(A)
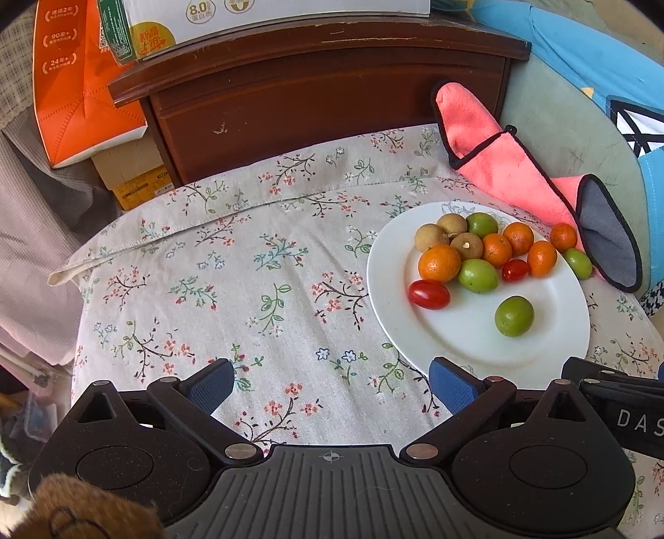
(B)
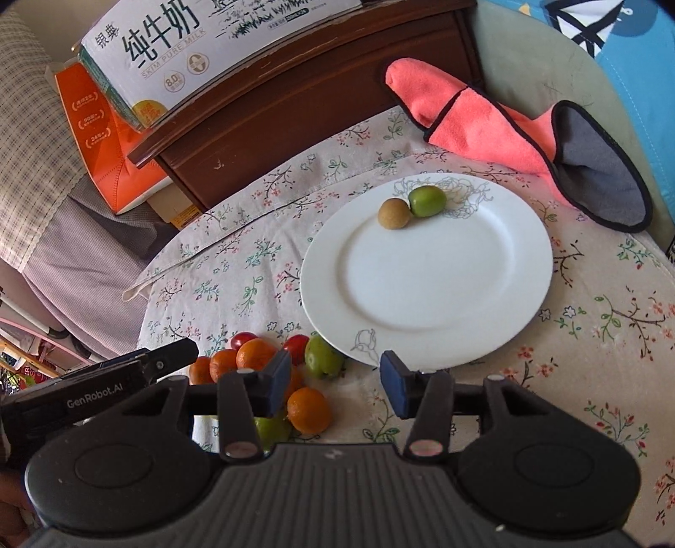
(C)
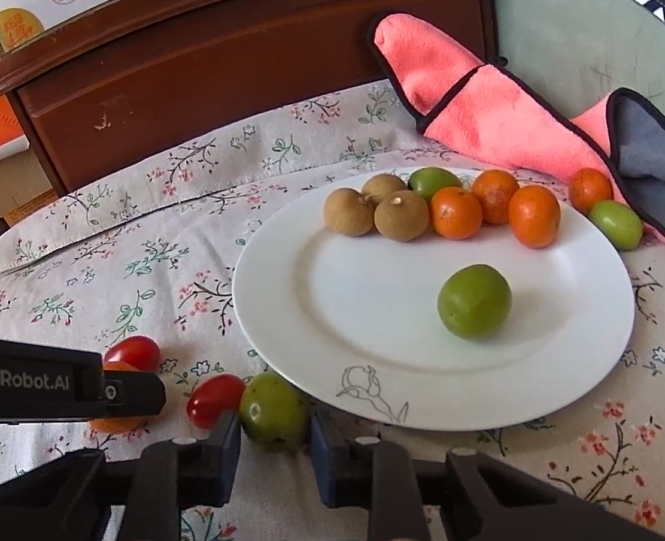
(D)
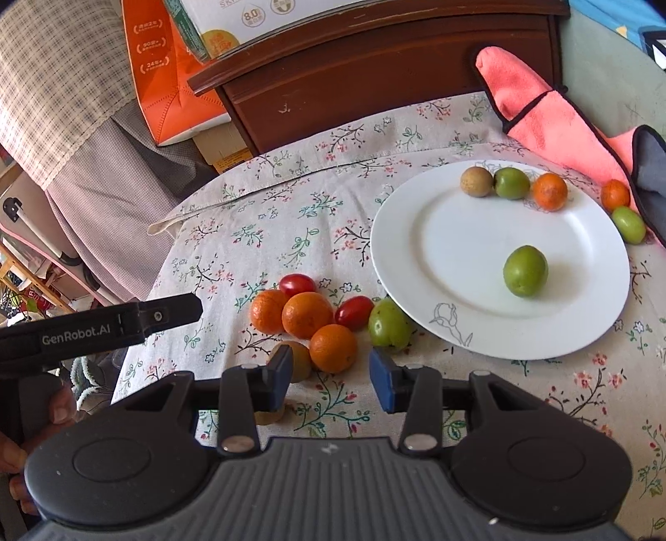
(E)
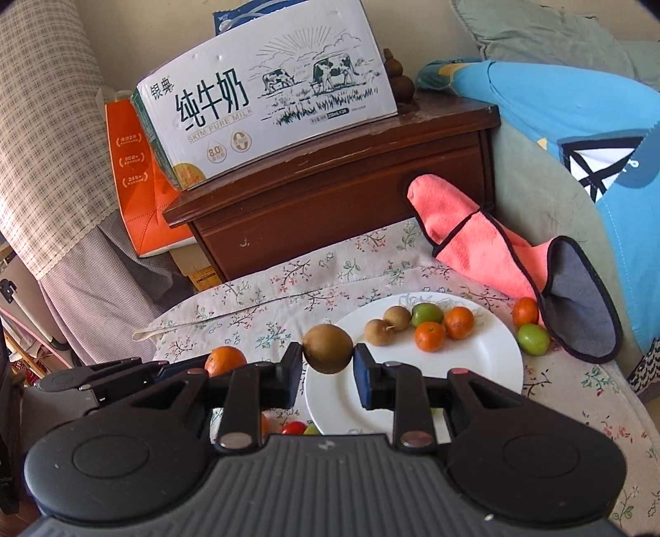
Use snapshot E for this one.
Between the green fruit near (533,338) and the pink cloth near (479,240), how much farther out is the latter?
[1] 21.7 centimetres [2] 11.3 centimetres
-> 2
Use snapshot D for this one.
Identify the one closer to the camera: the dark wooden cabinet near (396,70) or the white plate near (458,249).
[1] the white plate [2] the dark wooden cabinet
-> 1
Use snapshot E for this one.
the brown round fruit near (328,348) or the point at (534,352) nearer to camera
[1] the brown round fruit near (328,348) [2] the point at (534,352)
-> 1
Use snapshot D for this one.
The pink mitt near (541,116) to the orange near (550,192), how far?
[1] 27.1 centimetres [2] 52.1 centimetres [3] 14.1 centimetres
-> 3
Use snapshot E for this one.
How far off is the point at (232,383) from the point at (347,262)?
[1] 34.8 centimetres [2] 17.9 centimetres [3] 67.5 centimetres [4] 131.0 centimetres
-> 1
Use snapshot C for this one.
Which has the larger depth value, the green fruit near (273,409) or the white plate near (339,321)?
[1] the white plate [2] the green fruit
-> 1
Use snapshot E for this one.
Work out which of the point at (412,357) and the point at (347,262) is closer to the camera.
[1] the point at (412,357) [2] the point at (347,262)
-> 1
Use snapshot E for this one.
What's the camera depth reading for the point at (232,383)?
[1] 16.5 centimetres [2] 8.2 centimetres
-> 2
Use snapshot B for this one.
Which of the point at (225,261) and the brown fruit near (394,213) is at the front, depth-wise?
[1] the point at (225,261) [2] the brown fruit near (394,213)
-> 2
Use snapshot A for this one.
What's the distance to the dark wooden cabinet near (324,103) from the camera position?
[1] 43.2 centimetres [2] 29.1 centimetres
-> 2
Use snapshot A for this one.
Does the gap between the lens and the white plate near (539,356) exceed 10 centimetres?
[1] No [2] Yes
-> 2
